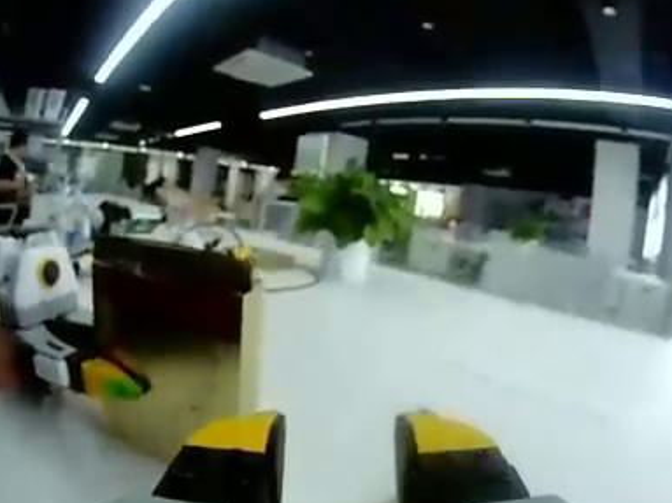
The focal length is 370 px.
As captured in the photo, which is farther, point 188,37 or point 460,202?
point 460,202

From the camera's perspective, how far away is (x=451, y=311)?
85.0 cm

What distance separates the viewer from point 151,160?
550.7 cm

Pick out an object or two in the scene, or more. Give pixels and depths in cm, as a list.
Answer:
- white table (588, 405): 38.6 cm

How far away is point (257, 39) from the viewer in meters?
3.435

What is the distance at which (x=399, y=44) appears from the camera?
3326mm

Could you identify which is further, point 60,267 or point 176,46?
point 176,46

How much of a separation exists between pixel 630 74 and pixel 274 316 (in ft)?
13.479

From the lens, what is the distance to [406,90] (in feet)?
14.447

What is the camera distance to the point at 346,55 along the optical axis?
3714 millimetres

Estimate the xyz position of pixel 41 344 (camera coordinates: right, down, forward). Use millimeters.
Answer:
(-229, 73, 216)

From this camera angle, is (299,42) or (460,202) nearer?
(299,42)

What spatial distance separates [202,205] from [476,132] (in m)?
4.967

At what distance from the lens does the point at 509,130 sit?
5.149 metres

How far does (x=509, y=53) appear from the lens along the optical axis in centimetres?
302.1

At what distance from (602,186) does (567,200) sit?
0.643m

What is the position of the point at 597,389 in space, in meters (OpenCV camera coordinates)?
(0.395, 0.211, 0.433)

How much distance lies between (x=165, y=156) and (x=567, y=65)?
5.865 metres
